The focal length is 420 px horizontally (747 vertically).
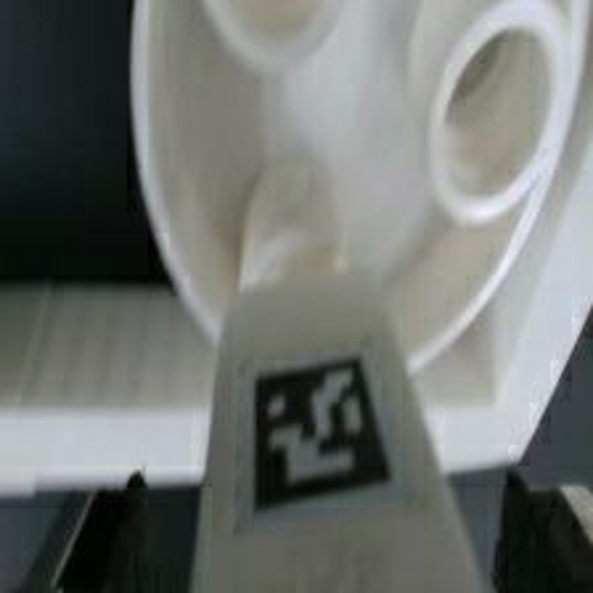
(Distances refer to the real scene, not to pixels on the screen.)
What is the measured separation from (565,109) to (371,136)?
48 millimetres

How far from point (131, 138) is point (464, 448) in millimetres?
127

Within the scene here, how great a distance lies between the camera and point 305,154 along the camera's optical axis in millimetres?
122

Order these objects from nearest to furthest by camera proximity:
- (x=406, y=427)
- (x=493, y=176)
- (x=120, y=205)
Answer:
(x=406, y=427) < (x=493, y=176) < (x=120, y=205)

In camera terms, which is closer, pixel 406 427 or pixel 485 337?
pixel 406 427

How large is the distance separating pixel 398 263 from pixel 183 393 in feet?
0.240

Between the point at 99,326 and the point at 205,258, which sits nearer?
the point at 205,258

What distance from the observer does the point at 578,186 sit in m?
0.109

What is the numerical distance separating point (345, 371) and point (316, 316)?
0.012 metres

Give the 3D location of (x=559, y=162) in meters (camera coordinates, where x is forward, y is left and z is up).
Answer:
(0.107, -0.066, 0.019)

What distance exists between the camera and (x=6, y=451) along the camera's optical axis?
130mm

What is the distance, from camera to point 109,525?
72 millimetres

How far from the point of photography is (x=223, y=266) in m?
0.120

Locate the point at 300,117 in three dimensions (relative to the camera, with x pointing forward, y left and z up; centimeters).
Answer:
(11.7, 0.0, 2.7)

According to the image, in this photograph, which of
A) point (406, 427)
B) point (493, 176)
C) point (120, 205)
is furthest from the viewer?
point (120, 205)

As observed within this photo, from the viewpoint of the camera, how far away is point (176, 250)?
0.107 m

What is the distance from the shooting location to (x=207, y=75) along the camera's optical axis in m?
0.109

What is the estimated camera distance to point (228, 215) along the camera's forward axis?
122 mm

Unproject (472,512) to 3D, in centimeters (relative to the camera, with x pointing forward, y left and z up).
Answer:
(22.7, -9.3, -6.7)

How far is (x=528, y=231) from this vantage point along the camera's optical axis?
11.7 centimetres

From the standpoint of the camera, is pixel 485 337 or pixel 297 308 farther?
pixel 485 337

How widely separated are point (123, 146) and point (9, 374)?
5.3 cm
